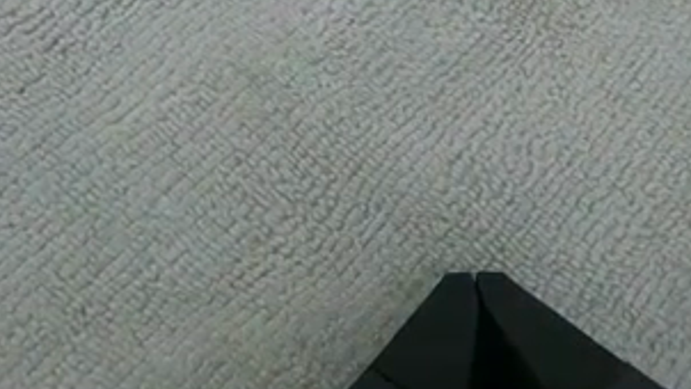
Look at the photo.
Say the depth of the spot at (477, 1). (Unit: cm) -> 12.9
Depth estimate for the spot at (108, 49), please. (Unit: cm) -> 11.9
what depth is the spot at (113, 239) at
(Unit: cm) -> 10.8
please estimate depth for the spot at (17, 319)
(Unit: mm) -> 104
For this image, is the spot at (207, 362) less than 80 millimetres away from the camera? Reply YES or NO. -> NO
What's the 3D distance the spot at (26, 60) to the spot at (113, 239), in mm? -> 33
